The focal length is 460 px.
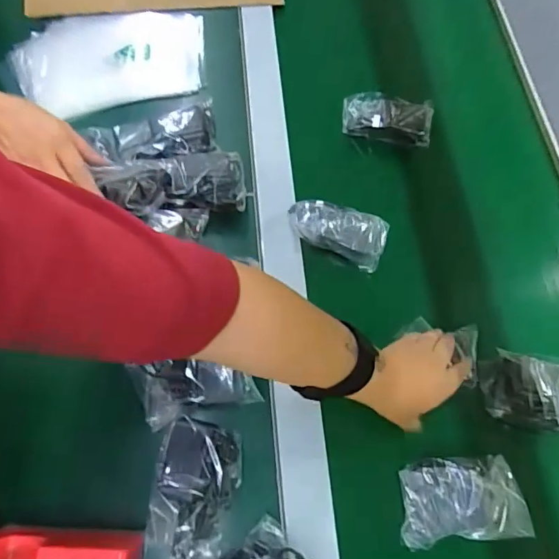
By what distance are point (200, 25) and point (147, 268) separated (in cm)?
59.0

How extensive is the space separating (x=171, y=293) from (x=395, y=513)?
431 mm

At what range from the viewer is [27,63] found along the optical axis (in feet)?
2.087

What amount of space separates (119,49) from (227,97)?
206 mm

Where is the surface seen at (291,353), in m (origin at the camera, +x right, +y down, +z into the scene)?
(0.010, 0.059, 0.367)

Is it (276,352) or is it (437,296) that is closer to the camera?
(276,352)

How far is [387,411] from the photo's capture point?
0.445m

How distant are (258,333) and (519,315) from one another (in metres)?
0.979

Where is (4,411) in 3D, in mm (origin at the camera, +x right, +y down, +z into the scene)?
(-294, 141, 503)

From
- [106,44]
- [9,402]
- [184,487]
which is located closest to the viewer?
[184,487]

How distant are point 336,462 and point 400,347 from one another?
175 mm

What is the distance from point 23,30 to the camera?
69.7cm

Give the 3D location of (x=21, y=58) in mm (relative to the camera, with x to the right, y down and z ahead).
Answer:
(-362, -312, 634)

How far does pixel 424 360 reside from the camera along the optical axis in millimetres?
469

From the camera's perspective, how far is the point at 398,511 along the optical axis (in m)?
0.540

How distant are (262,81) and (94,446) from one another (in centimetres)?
64.6

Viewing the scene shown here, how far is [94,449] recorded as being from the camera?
52.6 centimetres

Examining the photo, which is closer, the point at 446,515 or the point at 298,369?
the point at 298,369

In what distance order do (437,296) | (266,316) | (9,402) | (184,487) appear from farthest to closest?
(437,296) > (9,402) > (184,487) > (266,316)

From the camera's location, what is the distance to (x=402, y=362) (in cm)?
45.8

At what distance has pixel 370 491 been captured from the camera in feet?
1.788

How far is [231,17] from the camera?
71.2cm

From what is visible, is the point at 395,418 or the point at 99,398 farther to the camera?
the point at 99,398
